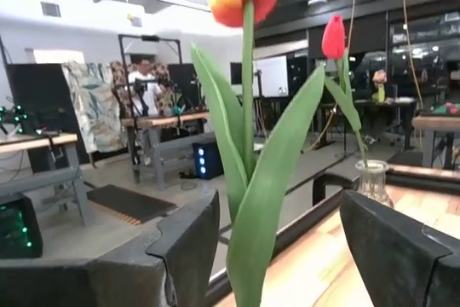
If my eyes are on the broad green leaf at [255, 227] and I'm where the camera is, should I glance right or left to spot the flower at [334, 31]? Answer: right
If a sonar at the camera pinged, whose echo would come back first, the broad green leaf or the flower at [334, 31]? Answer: the broad green leaf
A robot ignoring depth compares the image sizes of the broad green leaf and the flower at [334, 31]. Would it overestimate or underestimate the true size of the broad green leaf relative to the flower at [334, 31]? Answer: overestimate
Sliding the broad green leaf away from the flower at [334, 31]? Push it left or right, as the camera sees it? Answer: left
